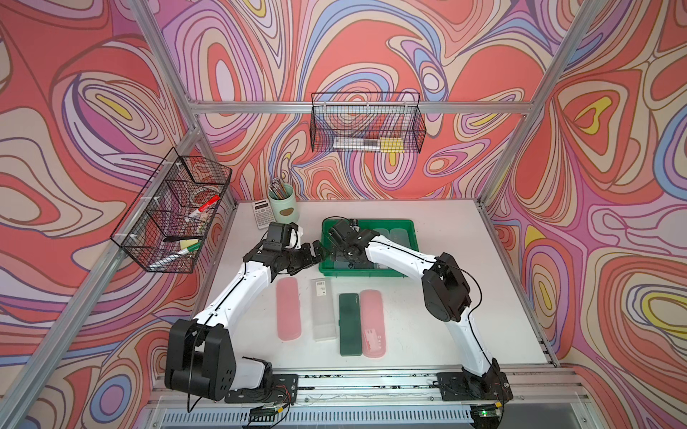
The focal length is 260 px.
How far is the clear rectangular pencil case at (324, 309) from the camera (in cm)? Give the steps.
Edge pixels: (311, 310), (337, 308)
Real size ≈ 9.1 cm
Size in the image = √((337 - 311)² + (310 - 308)²) = 26 px
Distance = focal length · real size / size in the image = 260 · 9.1 / 26 = 91.0 cm
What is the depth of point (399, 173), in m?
1.164
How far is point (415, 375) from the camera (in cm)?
78.2
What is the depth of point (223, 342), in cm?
41.7
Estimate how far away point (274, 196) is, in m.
1.061
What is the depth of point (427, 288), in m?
0.549
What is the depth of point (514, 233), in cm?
104.9
